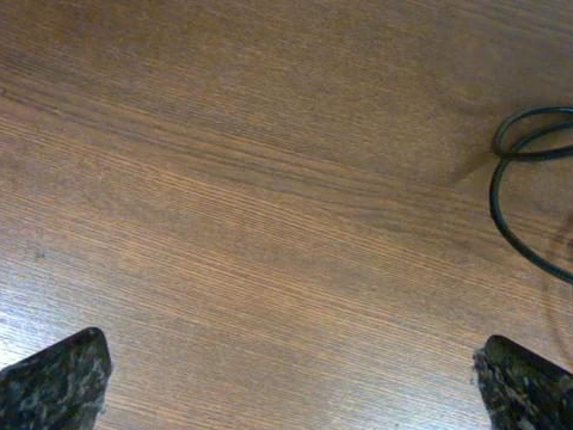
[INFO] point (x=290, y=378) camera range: 271 mm
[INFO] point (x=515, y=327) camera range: 272 mm
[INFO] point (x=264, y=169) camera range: 279 mm
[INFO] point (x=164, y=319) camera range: 273 mm
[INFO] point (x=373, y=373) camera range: 270 mm
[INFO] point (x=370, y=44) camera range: 285 mm
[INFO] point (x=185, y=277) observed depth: 275 mm
